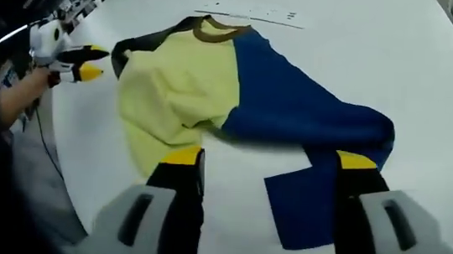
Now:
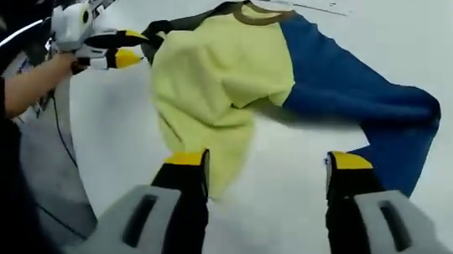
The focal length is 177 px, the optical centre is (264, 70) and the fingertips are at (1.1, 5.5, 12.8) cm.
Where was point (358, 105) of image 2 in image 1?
[301, 126]
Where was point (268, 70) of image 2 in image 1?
[215, 91]
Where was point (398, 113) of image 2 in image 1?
[346, 135]
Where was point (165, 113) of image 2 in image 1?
[128, 131]
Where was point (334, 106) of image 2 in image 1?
[274, 128]
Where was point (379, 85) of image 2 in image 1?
[327, 104]
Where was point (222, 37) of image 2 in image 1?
[180, 55]
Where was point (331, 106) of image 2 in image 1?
[272, 128]
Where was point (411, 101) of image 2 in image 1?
[361, 122]
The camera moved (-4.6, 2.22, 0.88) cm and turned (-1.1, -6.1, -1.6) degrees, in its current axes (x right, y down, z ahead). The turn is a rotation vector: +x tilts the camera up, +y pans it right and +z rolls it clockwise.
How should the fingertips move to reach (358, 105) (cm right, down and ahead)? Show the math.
Match in image 1: (301, 126)
Lens distortion: too large to triangulate
Depth by eye: about 16.4 cm
Right of the camera: about 9.8 cm
Down from the camera: about 3.7 cm
From the fingertips = (right, down, depth) - fingertips = (9.8, 3.7, 16.4) - (1.1, 5.5, 12.8) = (8.7, -1.8, 3.6) cm
If I closed now, would that point be between the fingertips? no
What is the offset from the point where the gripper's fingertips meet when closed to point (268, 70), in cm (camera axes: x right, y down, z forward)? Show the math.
Match in image 1: (215, 91)
Lens distortion: small
With the camera's turn undone = (215, 91) rotated by (1.1, 6.1, 1.6) degrees = (234, 86)
Parallax in x = 234 - 268 = -34 px
Pixels from centre = 234 - 264 = -30 px
Depth = (focal length * move right - pixels from centre * move ahead) / parallax = (177 * (-4.6) - (-30) * 0.88) / (-34) = (-814.2 - (-26.4)) / (-34) = -787.8 / (-34) = 23.2 cm
Right of the camera = (x - centre x) * depth / focal length = (268 - 264) * 23.2 / 177 = 0.5 cm
Down from the camera = (y - centre y) * depth / focal length = (70 - 70) * 23.2 / 177 = 0.0 cm
From the fingertips = (right, down, depth) - fingertips = (0.5, 0.0, 23.2) - (1.1, 5.5, 12.8) = (-0.6, -5.5, 10.4) cm
If I closed now, would that point be between the fingertips? no
